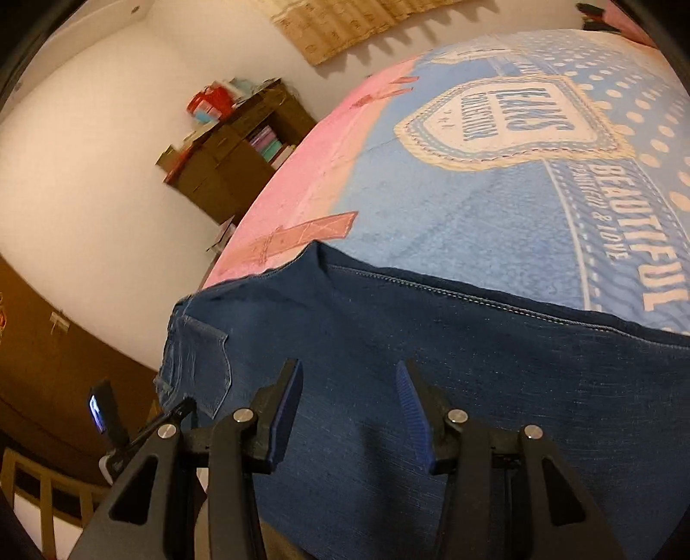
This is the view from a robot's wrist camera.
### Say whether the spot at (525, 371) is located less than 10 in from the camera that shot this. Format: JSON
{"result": true}

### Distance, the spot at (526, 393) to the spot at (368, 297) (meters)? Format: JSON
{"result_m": 0.127}

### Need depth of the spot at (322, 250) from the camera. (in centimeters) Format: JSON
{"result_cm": 23.7}

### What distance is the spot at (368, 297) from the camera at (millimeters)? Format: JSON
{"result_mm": 194}

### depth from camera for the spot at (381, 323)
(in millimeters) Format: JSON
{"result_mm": 182}

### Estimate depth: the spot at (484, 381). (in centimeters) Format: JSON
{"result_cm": 12.8}

